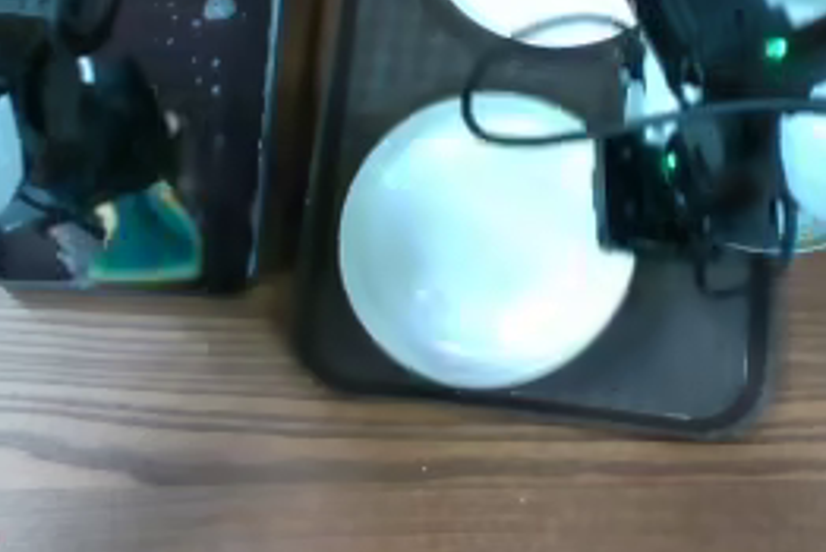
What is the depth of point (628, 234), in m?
0.767
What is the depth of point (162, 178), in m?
0.781
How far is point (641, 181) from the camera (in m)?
0.780
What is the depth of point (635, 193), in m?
0.777
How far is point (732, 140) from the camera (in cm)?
62.1
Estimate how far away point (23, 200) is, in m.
0.763
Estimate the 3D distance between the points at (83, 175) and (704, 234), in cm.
32.7
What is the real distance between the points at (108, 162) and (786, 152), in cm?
34.8
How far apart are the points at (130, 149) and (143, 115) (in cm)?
2.0
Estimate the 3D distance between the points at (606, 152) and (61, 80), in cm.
31.0
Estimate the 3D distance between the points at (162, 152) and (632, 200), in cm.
25.2
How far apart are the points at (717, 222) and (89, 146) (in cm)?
32.3
